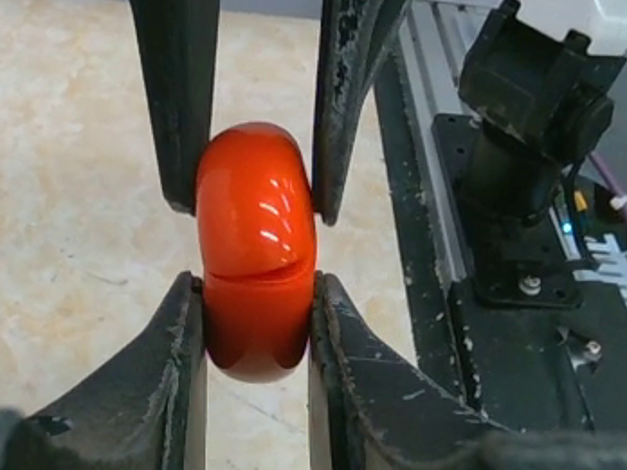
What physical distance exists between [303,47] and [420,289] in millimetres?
282

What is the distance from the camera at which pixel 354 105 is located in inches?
4.94

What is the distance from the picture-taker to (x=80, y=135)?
51.8cm

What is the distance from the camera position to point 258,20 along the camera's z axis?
677mm

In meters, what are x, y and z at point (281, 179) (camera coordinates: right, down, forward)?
(-0.006, -0.010, 0.122)

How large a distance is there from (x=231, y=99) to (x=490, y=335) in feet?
0.925

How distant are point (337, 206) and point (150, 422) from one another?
6.7 cm

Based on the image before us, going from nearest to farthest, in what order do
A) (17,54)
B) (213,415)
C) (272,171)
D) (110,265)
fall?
(272,171), (213,415), (110,265), (17,54)

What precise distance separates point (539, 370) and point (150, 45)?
1.206 feet

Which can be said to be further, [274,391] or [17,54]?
[17,54]

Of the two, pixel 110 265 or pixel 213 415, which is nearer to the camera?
pixel 213 415

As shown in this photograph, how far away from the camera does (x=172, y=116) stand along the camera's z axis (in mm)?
125

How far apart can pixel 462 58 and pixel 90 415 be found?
0.649 meters

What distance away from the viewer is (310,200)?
13.1 cm

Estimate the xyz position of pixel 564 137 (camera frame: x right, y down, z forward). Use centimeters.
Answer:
(14.8, -5.8, 42.6)

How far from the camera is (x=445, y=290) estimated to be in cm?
48.6

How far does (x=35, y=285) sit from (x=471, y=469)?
0.417 m

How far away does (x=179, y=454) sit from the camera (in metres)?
0.087

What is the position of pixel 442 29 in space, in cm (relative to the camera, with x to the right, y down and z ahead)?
(12.9, -20.8, 71.4)

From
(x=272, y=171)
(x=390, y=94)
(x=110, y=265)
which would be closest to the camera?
(x=272, y=171)

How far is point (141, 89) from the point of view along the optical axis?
1.873ft

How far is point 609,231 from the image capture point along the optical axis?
529 millimetres

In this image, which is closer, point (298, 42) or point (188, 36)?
point (188, 36)
